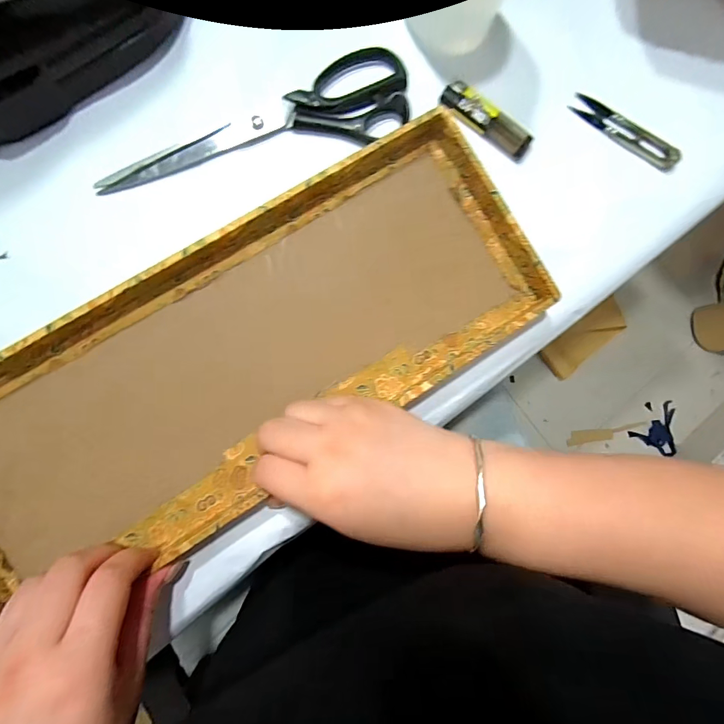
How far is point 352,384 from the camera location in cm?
30.2

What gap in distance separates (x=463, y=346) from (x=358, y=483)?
0.492 feet

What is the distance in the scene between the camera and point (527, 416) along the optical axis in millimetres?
1079

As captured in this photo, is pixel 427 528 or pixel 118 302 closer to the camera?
pixel 427 528

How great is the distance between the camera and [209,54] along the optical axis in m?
0.31

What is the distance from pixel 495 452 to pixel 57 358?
0.30 meters

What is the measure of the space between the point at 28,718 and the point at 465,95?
464 millimetres

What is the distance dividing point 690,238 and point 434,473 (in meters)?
1.40

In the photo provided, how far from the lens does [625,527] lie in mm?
214

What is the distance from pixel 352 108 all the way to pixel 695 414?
131.6 centimetres

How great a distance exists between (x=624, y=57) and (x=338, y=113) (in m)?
0.27

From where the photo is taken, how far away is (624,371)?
1.11 meters

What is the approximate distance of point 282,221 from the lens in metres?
0.30

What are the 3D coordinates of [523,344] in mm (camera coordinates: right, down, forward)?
(134, -14, 332)

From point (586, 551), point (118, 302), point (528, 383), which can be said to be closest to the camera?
point (586, 551)

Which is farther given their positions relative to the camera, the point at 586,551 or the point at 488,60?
the point at 488,60

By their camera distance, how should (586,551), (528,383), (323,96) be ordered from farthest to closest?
1. (528,383)
2. (323,96)
3. (586,551)

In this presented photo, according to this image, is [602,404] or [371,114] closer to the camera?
[371,114]

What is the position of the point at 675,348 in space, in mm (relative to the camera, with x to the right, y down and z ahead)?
(888, -38, 1138)

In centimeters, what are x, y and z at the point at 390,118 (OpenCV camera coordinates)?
(2.2, -19.0, 31.4)

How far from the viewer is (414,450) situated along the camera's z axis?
22.7 cm

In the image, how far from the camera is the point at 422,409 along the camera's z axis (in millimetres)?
311

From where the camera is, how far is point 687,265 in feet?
3.90
